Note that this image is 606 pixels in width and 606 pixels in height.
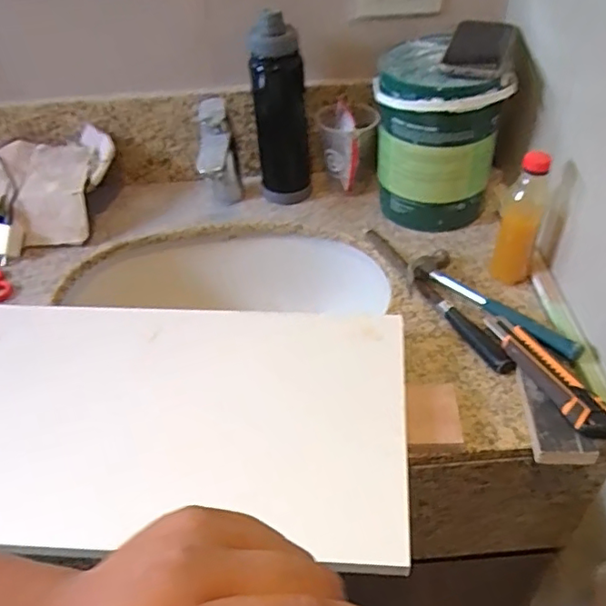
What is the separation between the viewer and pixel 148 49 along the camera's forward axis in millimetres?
1014

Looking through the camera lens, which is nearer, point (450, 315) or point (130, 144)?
point (450, 315)

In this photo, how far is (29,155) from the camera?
954mm

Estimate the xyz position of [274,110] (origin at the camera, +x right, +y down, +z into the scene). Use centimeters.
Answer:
(-4.1, -28.9, 92.1)

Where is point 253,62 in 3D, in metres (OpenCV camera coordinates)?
(-0.068, -0.335, 0.860)

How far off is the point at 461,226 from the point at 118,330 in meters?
0.52

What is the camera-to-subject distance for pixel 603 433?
1.873 ft

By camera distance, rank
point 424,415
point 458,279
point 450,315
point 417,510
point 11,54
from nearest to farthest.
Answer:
point 424,415
point 417,510
point 450,315
point 458,279
point 11,54

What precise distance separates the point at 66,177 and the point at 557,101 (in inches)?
28.12

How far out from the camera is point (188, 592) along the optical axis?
0.18 m

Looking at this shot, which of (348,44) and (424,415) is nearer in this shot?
(424,415)

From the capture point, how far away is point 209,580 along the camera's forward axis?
0.18m

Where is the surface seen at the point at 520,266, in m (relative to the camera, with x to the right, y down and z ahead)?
(0.292, -0.047, 0.786)

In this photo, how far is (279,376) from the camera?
2.304 feet

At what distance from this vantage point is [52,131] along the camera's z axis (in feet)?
3.25

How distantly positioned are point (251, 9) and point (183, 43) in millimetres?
137

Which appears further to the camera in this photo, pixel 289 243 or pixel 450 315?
pixel 289 243

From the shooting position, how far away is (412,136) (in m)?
0.81

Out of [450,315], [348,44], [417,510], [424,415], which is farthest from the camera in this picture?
[348,44]

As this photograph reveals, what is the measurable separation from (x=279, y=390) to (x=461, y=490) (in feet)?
0.79

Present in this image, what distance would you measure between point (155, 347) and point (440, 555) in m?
0.46

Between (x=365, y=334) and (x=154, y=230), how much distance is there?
0.43 m

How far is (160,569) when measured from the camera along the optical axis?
0.19m
